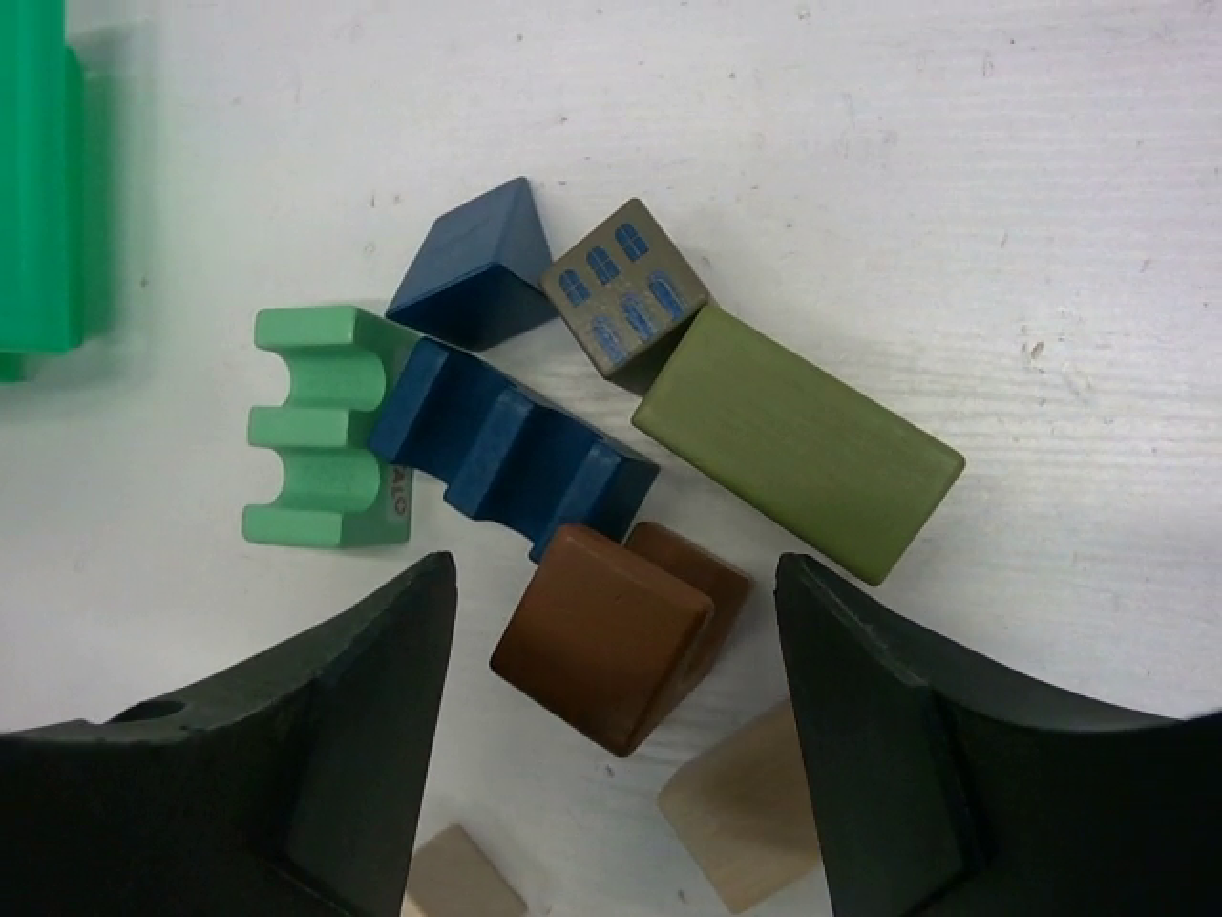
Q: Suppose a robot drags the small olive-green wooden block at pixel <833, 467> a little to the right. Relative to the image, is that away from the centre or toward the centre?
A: away from the centre
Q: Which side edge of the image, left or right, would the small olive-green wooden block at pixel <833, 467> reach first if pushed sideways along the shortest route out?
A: right
